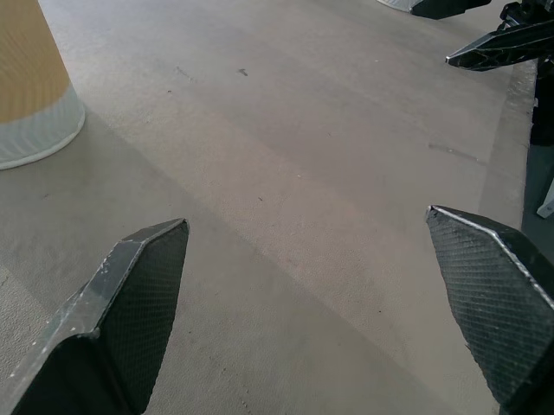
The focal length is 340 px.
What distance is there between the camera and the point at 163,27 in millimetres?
235

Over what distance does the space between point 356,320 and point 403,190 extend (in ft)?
0.266

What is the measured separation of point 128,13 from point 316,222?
0.209m

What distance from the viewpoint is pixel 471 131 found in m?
0.229

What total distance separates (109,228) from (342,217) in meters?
0.098

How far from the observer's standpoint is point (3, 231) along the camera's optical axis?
0.119 metres

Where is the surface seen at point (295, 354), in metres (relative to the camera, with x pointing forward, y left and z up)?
(0.113, -0.006, -0.048)

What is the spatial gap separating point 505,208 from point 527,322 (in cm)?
14.5

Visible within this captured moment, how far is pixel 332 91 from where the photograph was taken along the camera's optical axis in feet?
0.748

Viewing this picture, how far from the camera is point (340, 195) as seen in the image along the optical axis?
16.5cm

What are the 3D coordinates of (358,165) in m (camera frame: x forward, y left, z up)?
(0.183, -0.043, 0.024)

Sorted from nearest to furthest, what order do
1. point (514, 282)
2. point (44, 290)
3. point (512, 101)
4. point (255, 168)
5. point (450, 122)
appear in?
1. point (514, 282)
2. point (44, 290)
3. point (255, 168)
4. point (450, 122)
5. point (512, 101)

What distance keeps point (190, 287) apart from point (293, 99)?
0.139 metres

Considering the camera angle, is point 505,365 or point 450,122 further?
point 450,122

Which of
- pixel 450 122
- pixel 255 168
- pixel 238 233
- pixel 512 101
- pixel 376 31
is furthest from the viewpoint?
pixel 376 31

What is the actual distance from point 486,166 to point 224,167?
6.23 inches

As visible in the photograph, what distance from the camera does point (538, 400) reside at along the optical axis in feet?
0.200

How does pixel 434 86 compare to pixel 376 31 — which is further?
pixel 376 31

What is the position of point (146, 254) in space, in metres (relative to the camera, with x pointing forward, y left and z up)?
(0.073, 0.028, -0.009)

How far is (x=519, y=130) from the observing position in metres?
0.242

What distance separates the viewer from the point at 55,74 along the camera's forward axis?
13.9 centimetres

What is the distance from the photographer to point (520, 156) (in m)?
0.219

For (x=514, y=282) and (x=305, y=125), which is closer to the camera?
(x=514, y=282)
